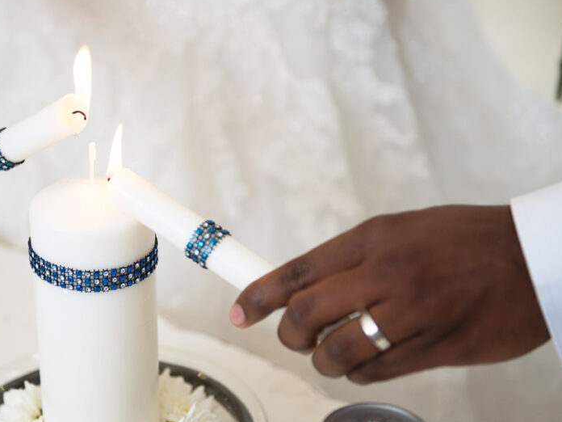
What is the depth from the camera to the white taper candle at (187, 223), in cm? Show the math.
Opposite edges: (112, 140), (260, 278)
True size across the line of sight ≈ 12.2 cm
Apparent size = √((260 − 112)² + (278 − 140)²) = 202 px
Focal length ≈ 750 px
Distance from the camera = focal length × true size ÷ apparent size = 750 × 12.2 ÷ 202 = 45.3 cm
